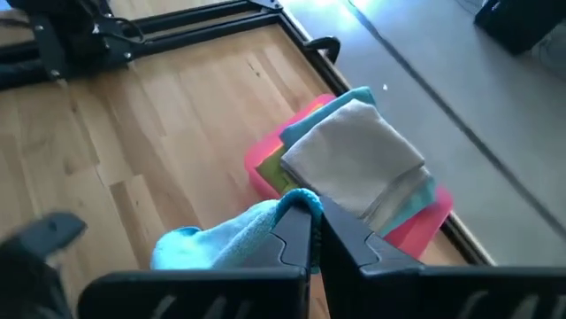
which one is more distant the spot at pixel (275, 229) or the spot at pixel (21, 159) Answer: the spot at pixel (21, 159)
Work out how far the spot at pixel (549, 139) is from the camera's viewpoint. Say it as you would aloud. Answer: seventy-three inches
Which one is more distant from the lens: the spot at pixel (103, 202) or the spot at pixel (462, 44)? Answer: the spot at pixel (462, 44)
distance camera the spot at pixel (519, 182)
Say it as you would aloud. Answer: sixty-five inches
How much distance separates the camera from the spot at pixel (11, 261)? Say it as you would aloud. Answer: eight inches
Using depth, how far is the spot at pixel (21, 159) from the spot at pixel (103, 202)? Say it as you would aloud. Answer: five inches
